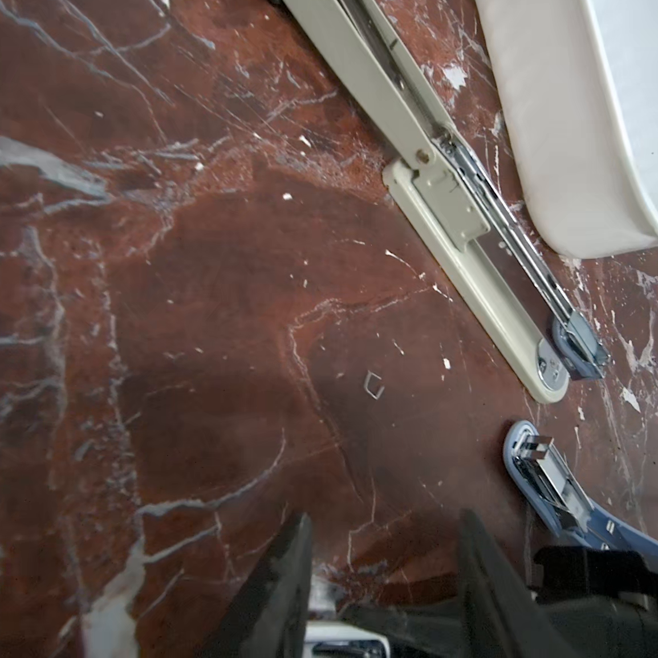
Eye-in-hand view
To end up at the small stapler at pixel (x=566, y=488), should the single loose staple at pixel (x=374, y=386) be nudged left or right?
right
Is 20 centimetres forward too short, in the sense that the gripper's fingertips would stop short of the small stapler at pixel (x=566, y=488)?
no
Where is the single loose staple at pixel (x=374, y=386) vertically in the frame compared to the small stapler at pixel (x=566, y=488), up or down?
up
